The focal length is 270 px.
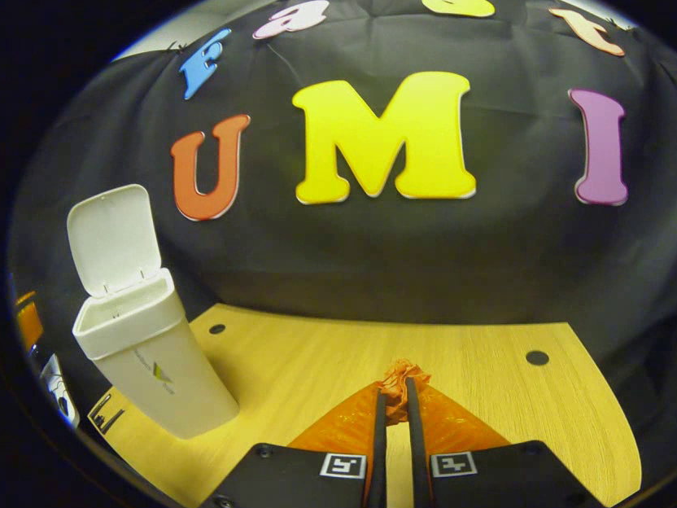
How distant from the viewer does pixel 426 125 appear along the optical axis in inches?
17.21

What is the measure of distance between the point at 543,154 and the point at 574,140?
0.320ft

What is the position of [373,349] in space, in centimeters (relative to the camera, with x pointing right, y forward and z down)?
(7.3, 55.3, 24.6)

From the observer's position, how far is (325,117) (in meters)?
0.500

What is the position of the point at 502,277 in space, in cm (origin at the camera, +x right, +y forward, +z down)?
(35.8, 49.1, 5.5)

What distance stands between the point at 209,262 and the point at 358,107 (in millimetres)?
593

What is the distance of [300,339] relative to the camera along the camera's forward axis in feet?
2.036

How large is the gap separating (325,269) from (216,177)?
412 millimetres

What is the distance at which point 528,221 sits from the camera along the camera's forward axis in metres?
0.422

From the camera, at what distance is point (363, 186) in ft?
1.690

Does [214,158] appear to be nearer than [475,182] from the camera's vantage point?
No

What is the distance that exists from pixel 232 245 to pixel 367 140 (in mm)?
447

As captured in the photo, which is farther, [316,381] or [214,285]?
[214,285]

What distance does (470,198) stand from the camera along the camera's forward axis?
0.451 meters

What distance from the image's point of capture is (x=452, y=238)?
19.25 inches

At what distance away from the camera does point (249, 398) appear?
42.6cm

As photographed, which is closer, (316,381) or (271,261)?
(316,381)
